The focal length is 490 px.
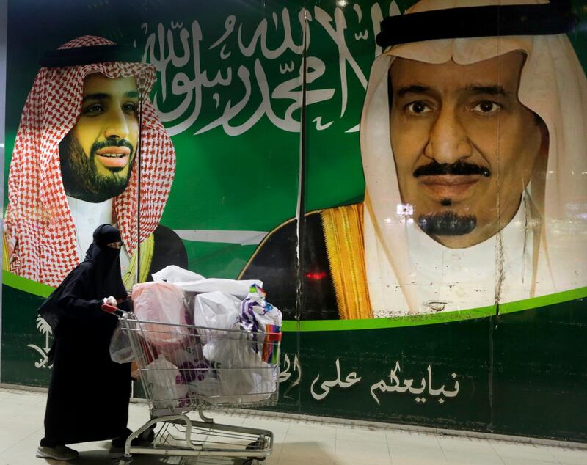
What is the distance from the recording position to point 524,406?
3.41 m

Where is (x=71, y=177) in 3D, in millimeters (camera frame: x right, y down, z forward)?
(-1890, -472, 4199)

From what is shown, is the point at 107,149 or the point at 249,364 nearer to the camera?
the point at 249,364

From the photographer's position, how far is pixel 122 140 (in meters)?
4.11

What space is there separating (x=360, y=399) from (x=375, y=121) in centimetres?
205

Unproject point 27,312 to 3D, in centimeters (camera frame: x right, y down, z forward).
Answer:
(-230, 69, 426)

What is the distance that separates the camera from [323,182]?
3719mm

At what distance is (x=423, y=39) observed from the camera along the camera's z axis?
11.7ft

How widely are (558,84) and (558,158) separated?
1.69 ft

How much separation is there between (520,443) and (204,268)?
260 centimetres

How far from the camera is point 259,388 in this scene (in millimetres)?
2537

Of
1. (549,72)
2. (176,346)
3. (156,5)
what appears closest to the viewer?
(176,346)

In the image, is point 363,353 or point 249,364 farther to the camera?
point 363,353

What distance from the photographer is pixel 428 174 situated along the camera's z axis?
140 inches

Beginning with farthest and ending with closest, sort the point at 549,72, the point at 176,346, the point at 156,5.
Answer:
the point at 156,5 → the point at 549,72 → the point at 176,346

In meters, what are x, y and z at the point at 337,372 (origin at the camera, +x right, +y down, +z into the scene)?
(0.32, 1.04, 3.66)

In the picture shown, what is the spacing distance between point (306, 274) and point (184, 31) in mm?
2188

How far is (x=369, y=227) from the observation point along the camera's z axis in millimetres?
3645

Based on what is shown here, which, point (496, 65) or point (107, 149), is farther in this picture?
point (107, 149)

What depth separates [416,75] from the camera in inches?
141

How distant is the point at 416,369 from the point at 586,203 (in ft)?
5.35

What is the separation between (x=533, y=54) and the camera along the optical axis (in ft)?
11.3

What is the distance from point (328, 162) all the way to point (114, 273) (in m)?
1.72
